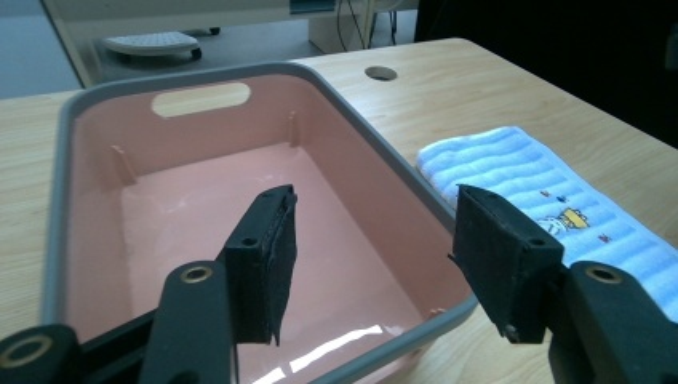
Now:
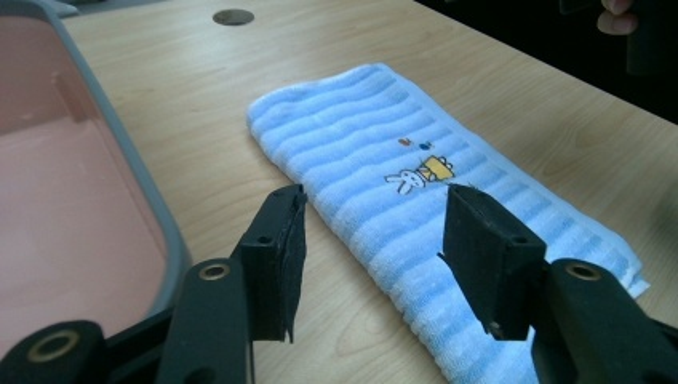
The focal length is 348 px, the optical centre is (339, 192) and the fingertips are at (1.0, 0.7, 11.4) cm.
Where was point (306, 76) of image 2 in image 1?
[449, 129]
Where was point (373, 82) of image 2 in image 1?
[512, 141]
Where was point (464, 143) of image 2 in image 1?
[594, 200]
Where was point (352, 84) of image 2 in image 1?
[495, 141]
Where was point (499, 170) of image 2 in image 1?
[628, 226]
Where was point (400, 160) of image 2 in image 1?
[545, 208]
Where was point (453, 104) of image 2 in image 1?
[577, 166]
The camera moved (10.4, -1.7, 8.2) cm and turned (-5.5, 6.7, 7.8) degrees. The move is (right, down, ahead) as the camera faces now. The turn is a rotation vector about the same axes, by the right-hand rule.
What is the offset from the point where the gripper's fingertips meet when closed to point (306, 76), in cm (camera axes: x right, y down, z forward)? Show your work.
Same point in image 1: (449, 129)
Lens distortion: small
Corrected for the turn = (449, 129) rotated by (5.5, -6.7, -7.8) degrees = (396, 84)
Parallax in x = 396 - 306 = 90 px
Pixels from centre = 396 - 339 = 57 px
Depth = (focal length * move right - pixels from centre * move ahead) / parallax = (348 * 10.4 - 57 * 8.2) / 90 = (3619.2 - 467.4) / 90 = 3151.8 / 90 = 35.0 cm
Right of the camera = (x - centre x) * depth / focal length = (306 - 339) * 35.0 / 348 = -3.3 cm
Down from the camera = (y - centre y) * depth / focal length = (76 - 192) * 35.0 / 348 = -11.7 cm
From the fingertips = (right, down, depth) - fingertips = (-3.3, -11.7, 35.0) - (1.0, 0.7, 11.4) = (-4.3, -12.4, 23.6) cm
Would closing now pinch that exact spot? no
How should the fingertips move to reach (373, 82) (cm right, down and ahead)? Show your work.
Same point in image 1: (512, 141)
Lens distortion: small
Corrected for the turn = (512, 141) rotated by (5.5, -6.7, -7.8) degrees = (457, 90)
Parallax in x = 457 - 373 = 84 px
Pixels from centre = 457 - 339 = 118 px
Depth = (focal length * move right - pixels from centre * move ahead) / parallax = (348 * 10.4 - 118 * 8.2) / 84 = (3619.2 - 967.6) / 84 = 2651.6 / 84 = 31.6 cm
Right of the camera = (x - centre x) * depth / focal length = (373 - 339) * 31.6 / 348 = 3.1 cm
Down from the camera = (y - centre y) * depth / focal length = (82 - 192) * 31.6 / 348 = -10.0 cm
From the fingertips = (right, down, depth) - fingertips = (3.1, -10.0, 31.6) - (1.0, 0.7, 11.4) = (2.1, -10.7, 20.2) cm
Would closing now pinch that exact spot? no
